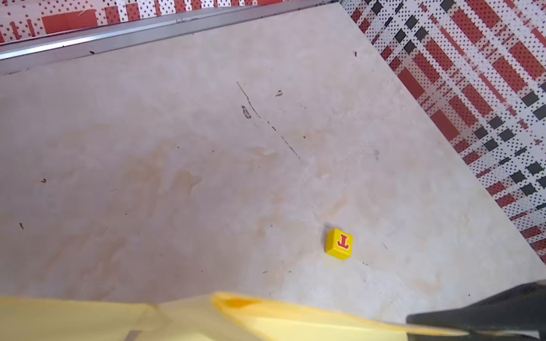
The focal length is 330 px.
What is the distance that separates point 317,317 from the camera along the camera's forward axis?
122mm

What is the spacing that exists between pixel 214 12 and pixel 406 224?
45.7 cm

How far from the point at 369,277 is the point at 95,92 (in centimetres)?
41.7

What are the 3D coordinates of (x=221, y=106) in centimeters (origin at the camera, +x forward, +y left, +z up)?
(48.8, 7.3, 8.4)

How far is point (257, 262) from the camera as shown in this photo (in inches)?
15.66

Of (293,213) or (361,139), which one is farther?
(361,139)

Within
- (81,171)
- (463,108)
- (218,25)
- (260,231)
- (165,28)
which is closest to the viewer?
(81,171)

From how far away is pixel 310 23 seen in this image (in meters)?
0.67

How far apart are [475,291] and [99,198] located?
55.3 cm

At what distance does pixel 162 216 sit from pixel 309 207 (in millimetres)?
197

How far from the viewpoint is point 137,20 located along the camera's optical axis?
0.52m

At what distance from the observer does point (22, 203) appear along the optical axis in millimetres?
330

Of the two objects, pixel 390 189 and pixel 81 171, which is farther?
pixel 390 189

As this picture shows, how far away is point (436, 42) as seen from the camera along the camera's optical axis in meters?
0.70

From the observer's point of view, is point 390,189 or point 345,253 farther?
point 390,189

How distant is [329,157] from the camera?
1.724ft

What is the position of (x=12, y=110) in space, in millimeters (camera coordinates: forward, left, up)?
(368, 280, 59)

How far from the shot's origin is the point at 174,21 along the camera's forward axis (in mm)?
542

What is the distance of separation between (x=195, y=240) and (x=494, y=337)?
0.31m

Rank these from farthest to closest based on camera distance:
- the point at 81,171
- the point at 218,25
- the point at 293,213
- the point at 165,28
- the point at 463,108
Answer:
1. the point at 463,108
2. the point at 218,25
3. the point at 165,28
4. the point at 293,213
5. the point at 81,171

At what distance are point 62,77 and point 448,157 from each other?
645mm

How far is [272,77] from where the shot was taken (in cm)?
55.7

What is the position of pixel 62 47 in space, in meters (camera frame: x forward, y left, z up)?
(0.440, 0.267, 0.144)
